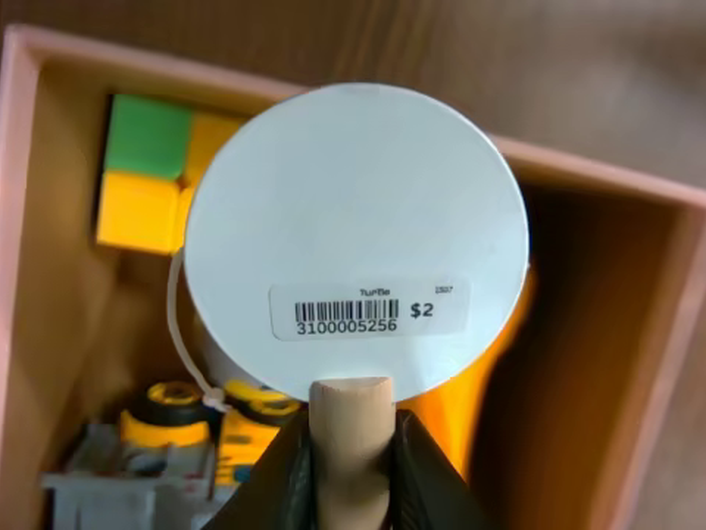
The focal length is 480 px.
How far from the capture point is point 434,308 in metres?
0.081

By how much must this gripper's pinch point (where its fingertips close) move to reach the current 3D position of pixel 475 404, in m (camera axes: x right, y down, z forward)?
(0.047, 0.019, 0.086)

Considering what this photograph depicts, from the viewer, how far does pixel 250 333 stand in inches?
3.13

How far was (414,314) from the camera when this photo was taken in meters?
0.081

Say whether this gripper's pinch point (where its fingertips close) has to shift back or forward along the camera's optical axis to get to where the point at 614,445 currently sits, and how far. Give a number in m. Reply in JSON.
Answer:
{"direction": "forward", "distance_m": 0.056}

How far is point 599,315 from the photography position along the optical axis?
0.543 feet

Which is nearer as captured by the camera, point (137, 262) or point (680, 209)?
point (680, 209)

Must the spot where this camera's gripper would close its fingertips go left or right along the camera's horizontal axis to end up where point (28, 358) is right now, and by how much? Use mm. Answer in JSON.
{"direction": "left", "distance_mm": 94}

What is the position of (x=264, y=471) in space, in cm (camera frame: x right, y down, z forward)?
(-1.3, 3.0, 6.9)

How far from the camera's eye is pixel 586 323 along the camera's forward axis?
172 millimetres

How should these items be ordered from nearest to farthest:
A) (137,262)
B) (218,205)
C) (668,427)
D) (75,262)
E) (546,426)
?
(218,205) → (75,262) → (546,426) → (137,262) → (668,427)

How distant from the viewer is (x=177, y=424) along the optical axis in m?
0.186

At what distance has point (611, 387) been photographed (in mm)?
156

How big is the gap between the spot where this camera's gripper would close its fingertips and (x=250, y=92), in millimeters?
85

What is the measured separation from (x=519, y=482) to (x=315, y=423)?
15.2cm

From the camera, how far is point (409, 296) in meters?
0.080

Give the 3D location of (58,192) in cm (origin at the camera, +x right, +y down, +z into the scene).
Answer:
(-8.5, -2.1, 13.8)

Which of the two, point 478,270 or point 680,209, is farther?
point 680,209

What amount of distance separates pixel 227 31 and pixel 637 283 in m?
0.185

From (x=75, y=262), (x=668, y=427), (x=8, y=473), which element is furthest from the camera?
(x=668, y=427)

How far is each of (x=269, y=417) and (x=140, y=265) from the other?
86 mm

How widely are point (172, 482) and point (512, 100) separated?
21.2 cm

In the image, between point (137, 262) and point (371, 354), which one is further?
point (137, 262)

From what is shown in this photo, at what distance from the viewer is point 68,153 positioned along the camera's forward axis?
139 mm

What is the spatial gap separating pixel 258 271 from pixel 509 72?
0.624 ft

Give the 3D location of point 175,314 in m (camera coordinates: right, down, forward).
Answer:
(-0.075, 0.021, 0.202)

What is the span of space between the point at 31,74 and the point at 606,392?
189 mm
